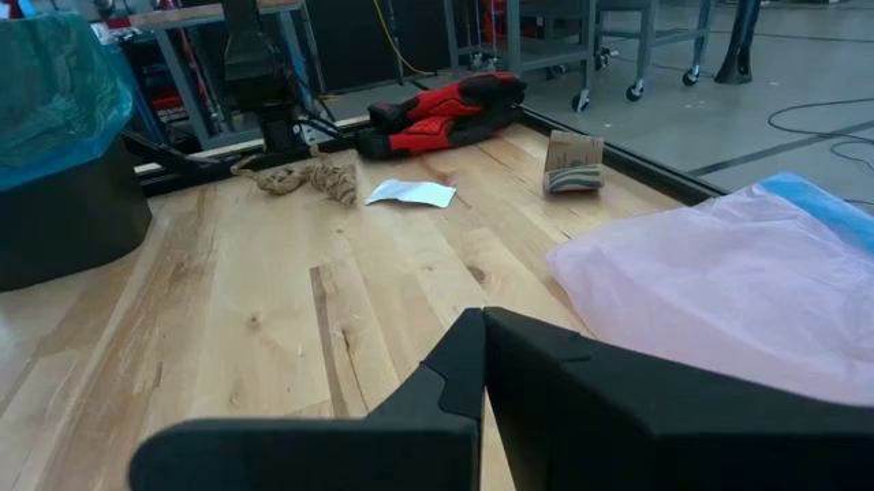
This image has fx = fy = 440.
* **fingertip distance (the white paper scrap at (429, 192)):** 0.423m.
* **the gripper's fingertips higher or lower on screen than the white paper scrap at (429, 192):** Lower.
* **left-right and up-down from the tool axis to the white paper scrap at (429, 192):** Left 0.023m, down 0.067m.
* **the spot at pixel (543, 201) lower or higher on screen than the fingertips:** Higher.
